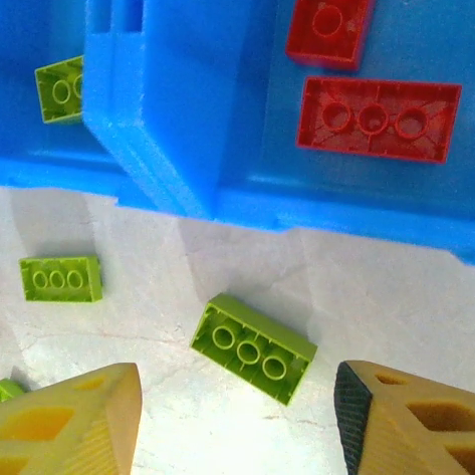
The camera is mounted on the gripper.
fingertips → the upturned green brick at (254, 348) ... 13.6 cm.
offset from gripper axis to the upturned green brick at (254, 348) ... 1.1 cm to the right, 8.5 cm down.
